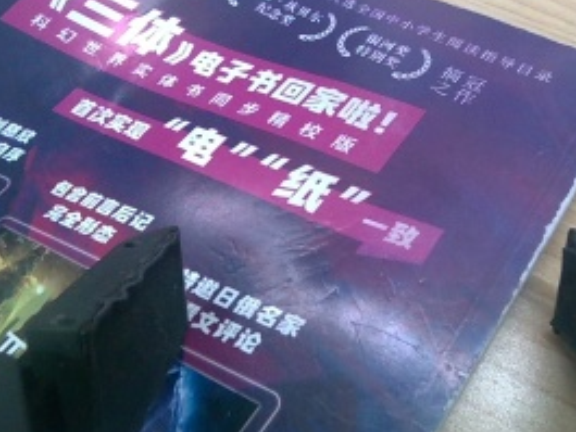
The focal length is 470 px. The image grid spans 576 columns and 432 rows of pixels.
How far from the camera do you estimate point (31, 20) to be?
0.15 m

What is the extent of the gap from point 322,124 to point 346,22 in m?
0.04

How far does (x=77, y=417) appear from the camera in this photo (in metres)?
0.06

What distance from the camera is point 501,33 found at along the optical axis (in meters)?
0.13

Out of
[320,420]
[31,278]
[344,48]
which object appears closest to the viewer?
[320,420]

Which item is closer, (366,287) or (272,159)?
(366,287)

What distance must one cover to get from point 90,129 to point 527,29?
0.13 m

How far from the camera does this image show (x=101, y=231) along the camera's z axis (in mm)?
119

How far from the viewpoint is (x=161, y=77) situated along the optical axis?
143mm

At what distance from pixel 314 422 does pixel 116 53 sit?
0.12 metres

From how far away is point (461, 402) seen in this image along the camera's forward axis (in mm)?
91

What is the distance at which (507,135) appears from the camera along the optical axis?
113 millimetres

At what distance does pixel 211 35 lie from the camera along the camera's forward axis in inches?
5.81

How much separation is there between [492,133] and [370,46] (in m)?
0.04

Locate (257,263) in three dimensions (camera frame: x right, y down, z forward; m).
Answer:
(-0.007, 0.011, 0.107)

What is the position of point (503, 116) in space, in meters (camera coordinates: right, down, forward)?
(0.055, -0.025, 0.116)

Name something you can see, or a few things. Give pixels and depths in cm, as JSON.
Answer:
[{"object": "cover", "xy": [283, 163], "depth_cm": 12.0}]

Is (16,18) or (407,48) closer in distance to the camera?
(407,48)
